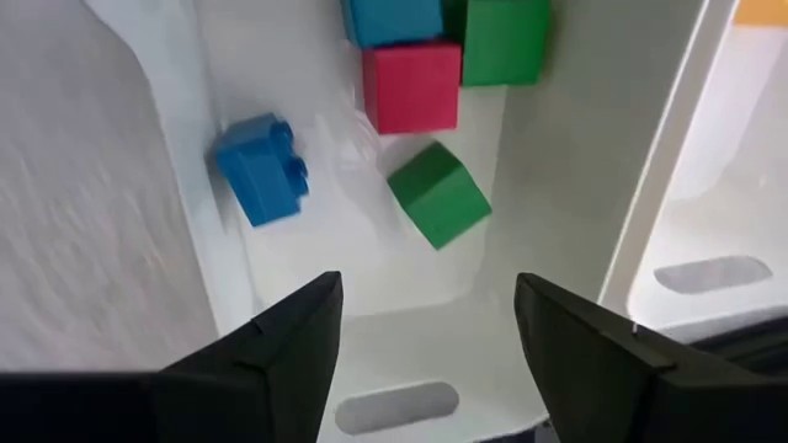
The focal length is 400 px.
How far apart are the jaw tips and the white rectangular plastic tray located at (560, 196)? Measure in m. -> approximately 0.079 meters
